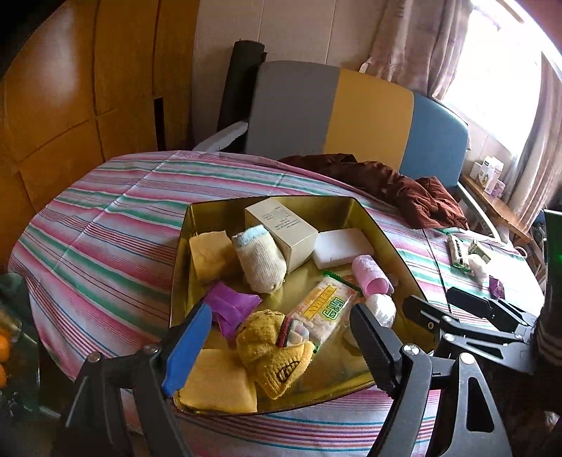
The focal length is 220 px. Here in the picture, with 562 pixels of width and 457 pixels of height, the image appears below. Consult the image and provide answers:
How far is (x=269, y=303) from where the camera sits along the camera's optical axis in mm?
252

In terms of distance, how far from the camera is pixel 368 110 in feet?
2.51

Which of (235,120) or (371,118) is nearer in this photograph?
(371,118)

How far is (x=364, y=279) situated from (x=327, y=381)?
125mm

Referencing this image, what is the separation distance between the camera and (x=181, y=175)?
458 millimetres

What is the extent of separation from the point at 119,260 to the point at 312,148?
893 millimetres

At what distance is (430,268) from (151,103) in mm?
1265

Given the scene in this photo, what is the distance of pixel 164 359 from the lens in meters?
0.07

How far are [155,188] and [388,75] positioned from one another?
1.19 m

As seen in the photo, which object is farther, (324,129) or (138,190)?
(324,129)

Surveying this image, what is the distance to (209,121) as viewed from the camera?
1193 millimetres

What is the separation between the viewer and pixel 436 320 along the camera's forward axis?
0.374ft

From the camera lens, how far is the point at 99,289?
224 mm

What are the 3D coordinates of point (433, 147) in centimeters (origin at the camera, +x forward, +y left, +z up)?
(76.3, -74.4, 47.9)

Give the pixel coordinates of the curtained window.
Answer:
[491,70]

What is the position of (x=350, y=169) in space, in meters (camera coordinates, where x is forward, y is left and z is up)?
(0.508, -0.180, 0.195)

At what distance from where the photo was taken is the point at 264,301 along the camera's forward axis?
253 mm

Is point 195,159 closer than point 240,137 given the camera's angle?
Yes
